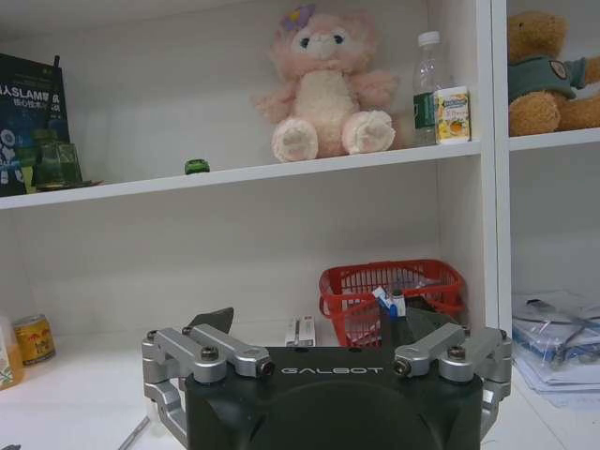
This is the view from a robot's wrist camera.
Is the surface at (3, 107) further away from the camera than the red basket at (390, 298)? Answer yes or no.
yes
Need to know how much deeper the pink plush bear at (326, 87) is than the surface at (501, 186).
97 mm
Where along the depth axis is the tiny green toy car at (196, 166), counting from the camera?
596 mm
